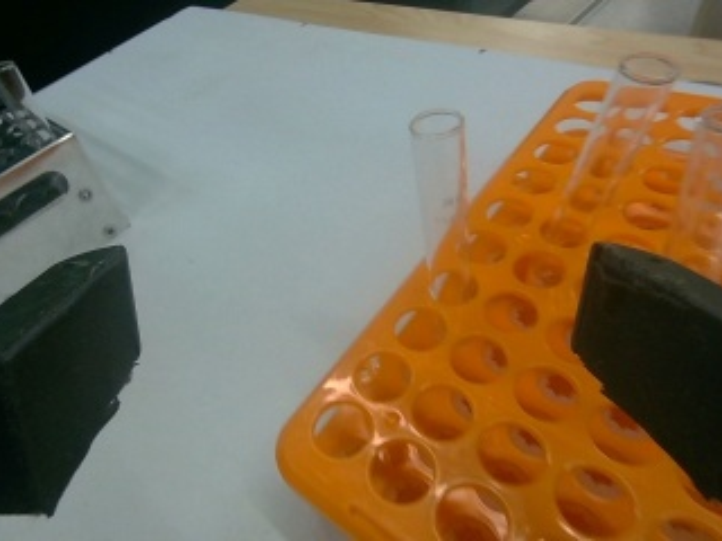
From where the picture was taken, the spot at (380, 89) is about 0.386 meters away.
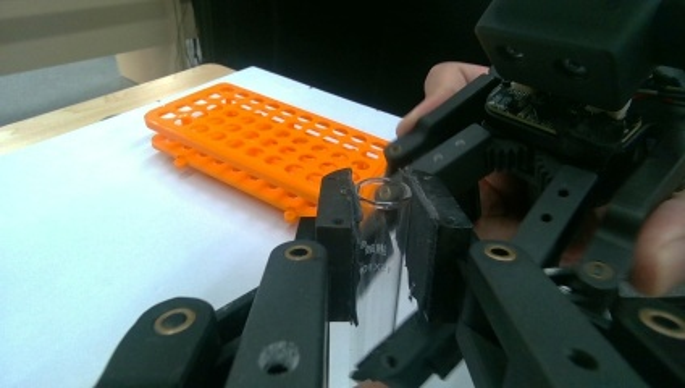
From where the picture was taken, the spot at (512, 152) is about 0.129 meters away.
